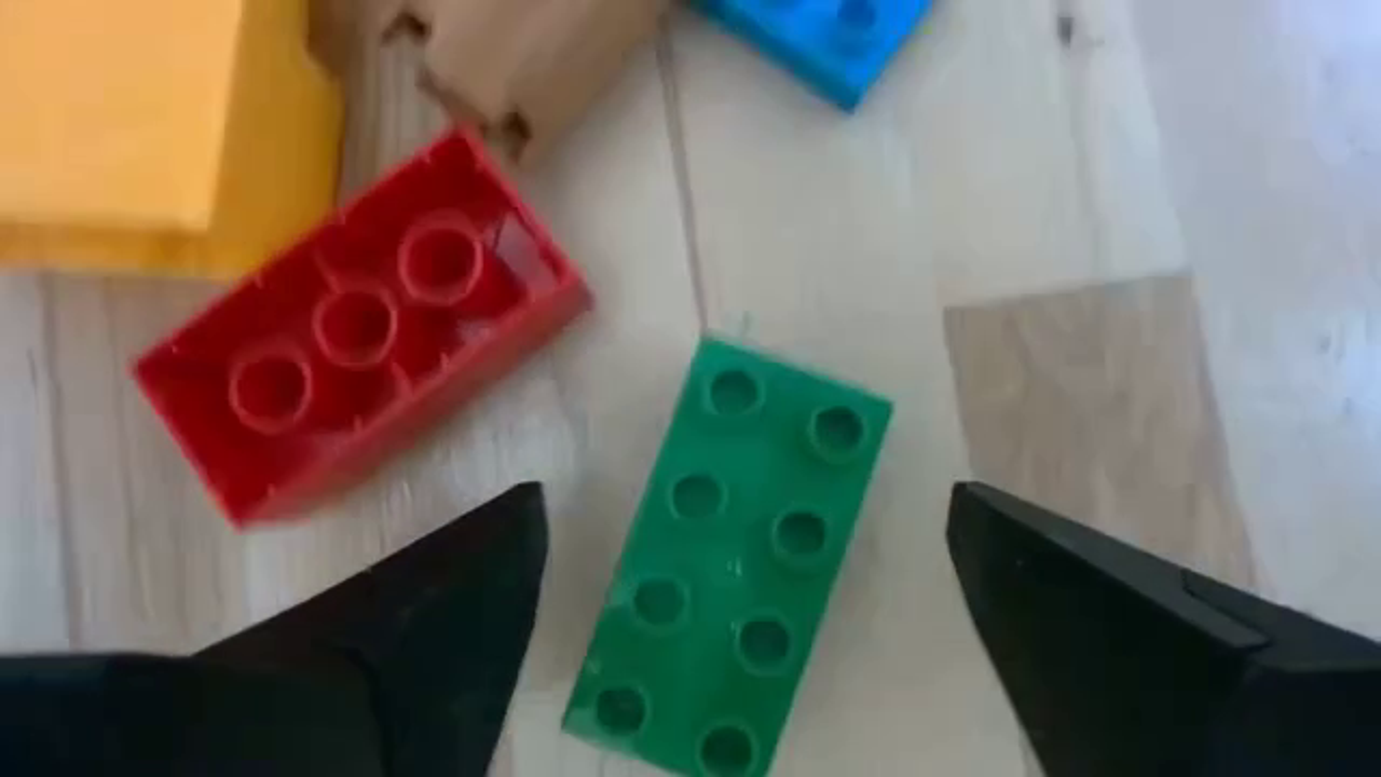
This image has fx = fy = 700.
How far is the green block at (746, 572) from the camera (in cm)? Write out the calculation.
Actual size: about 3.1 cm
Opposite edges: (630, 531), (825, 601)
Size in pixels = sqrt((825 - 630)^2 + (601 - 531)^2) = 207 px
Distance from the camera = focal length * actual size / size in pixels = 700 * 3.1 / 207 = 10.5 cm
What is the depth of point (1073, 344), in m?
0.126
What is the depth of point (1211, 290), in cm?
12.6
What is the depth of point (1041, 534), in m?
0.085
